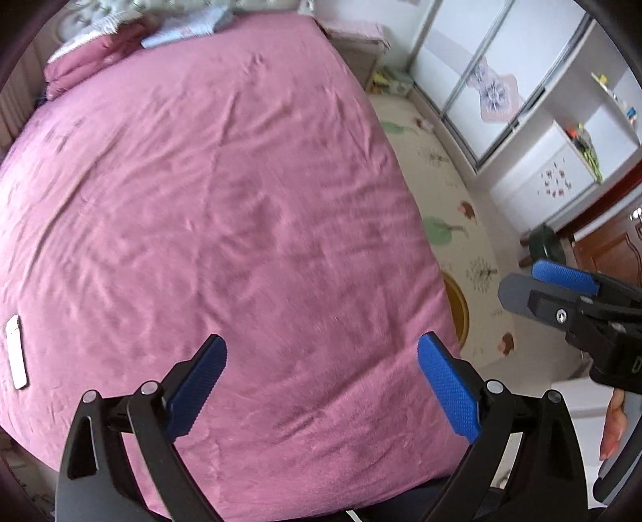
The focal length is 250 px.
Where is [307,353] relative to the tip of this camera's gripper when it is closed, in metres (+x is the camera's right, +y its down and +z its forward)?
(-0.018, 0.073, 0.167)

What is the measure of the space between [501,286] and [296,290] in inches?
10.25

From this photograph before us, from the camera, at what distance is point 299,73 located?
0.561m

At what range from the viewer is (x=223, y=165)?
0.387m

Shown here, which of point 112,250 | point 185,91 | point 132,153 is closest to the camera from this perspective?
point 112,250

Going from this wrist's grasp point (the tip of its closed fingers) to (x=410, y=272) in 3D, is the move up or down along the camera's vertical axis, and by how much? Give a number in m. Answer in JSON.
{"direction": "up", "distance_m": 0.027}

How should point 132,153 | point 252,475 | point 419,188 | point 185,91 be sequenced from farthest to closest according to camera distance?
point 419,188
point 185,91
point 132,153
point 252,475

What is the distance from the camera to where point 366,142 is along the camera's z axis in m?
0.479

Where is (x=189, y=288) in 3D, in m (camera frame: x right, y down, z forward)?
(-0.181, 0.027, 0.301)

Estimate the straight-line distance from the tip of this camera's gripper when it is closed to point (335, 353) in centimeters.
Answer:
18.9

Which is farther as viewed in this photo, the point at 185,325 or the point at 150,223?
the point at 150,223

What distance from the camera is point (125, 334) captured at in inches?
10.20

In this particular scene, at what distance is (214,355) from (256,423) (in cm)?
21.3

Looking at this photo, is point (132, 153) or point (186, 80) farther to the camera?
point (186, 80)

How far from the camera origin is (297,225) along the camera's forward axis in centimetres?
36.9

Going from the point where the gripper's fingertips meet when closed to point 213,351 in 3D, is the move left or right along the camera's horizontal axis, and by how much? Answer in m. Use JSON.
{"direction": "left", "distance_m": 0.049}

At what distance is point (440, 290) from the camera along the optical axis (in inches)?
14.98

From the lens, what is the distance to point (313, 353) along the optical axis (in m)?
0.298

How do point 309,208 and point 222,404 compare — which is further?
point 309,208

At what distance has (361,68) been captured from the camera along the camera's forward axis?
1.273 metres

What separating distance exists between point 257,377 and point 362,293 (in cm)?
18.1

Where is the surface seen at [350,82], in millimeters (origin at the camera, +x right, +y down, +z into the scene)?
(83, -559, 585)

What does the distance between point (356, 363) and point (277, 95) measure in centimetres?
60.0

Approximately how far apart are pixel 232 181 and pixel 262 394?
328mm

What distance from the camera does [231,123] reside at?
431 mm

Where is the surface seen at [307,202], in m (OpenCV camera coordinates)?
(-0.024, -0.105, 0.387)

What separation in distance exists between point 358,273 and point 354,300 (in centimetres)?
4.2
